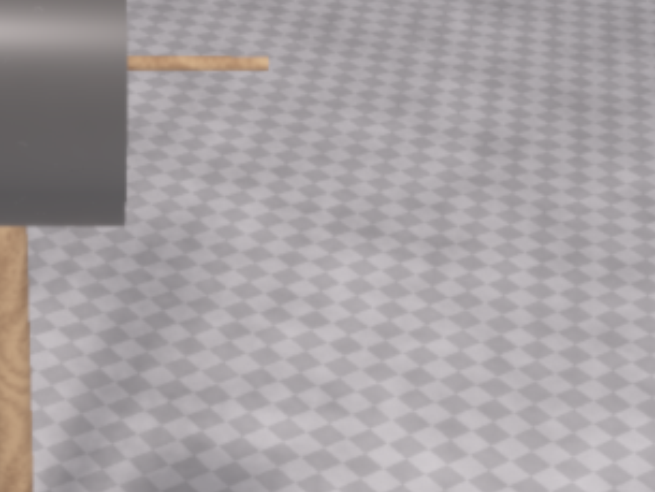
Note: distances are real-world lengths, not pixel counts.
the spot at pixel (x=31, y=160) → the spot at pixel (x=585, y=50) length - 42.4 inches
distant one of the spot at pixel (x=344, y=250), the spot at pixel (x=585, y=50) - the spot at pixel (x=585, y=50)
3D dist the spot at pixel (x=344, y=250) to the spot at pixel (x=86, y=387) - 9.8 inches
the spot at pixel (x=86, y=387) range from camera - 43.6 inches
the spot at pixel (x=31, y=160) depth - 23.3 inches
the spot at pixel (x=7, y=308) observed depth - 32.1 inches
